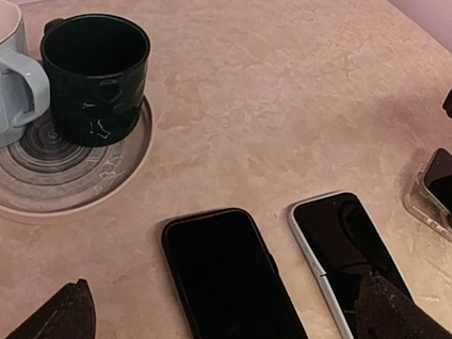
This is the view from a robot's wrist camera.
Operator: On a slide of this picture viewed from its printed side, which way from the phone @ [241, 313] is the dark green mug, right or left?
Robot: left
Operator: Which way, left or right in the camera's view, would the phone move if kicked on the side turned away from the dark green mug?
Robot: left
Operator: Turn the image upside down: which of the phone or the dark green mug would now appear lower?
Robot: the dark green mug
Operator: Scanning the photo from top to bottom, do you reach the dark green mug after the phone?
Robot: no
